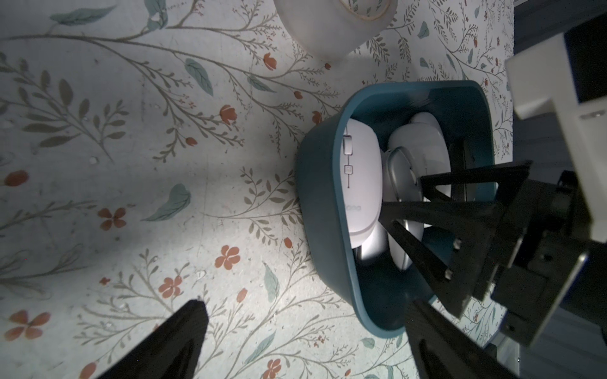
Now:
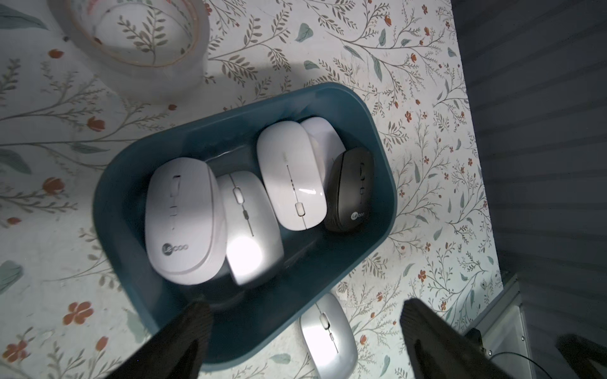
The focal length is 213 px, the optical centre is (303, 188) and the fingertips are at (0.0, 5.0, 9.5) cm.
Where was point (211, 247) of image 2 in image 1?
[377, 216]
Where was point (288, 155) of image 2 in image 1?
[427, 147]
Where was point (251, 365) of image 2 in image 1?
[347, 344]
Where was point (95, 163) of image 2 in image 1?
[264, 102]
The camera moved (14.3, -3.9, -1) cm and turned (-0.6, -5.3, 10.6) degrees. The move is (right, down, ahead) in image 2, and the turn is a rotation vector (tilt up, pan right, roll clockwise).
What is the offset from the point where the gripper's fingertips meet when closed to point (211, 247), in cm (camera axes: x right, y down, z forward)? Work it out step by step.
Same point in image 1: (377, 216)
Lens distortion: small
Corrected for the turn = (377, 216) rotated by (0.6, 5.3, -10.6) degrees = (404, 198)
Disparity in x = 404 − 211 = 193 px
Pixels from centre = 404 − 303 = 101 px
Depth = (focal length × move right − pixels from centre × move ahead) ÷ disparity = (213 × 14.3 − 101 × (-1)) ÷ 193 = (3045.9 − (-101)) ÷ 193 = 3146.9 ÷ 193 = 16.3 cm
Right of the camera ≈ -7.0 cm
Down from the camera ≈ 4.2 cm
Offset = (right, down, depth) − fingertips = (-7.0, 4.2, 16.3) − (0.0, 5.0, 9.5) = (-7.0, -0.8, 6.8) cm
Between the fingers? no
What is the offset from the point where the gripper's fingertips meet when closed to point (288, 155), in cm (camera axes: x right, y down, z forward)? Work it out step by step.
Same point in image 1: (427, 147)
Lens distortion: small
Corrected for the turn = (427, 147) rotated by (0.6, 5.3, -10.6) degrees = (444, 117)
Disparity in x = 444 − 288 = 156 px
Pixels from centre = 444 − 303 = 141 px
Depth = (focal length × move right − pixels from centre × move ahead) ÷ disparity = (213 × 14.3 − 141 × (-1)) ÷ 156 = (3045.9 − (-141)) ÷ 156 = 3186.9 ÷ 156 = 20.4 cm
Right of the camera ≈ -1.4 cm
Down from the camera ≈ -3.0 cm
Offset = (right, down, depth) − fingertips = (-1.4, -3.0, 20.4) − (0.0, 5.0, 9.5) = (-1.4, -8.0, 10.9) cm
Between the fingers? no
